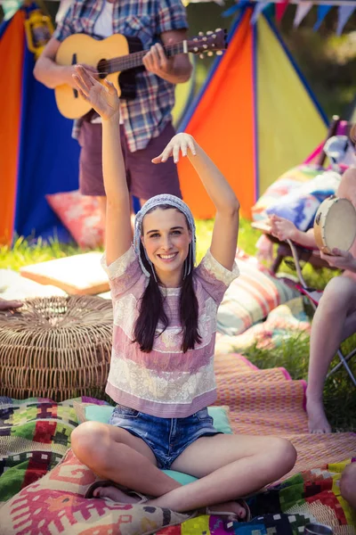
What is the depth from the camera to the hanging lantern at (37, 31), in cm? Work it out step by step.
Opposite edges: (37, 9), (37, 59)
Actual span parallel to the image plane ≈ 33.7 cm
Apparent span = 59 - 9 = 50 px
Focal length ≈ 720 px
Depth = focal length × actual span / apparent span = 720 × 33.7 / 50 = 485.3 cm
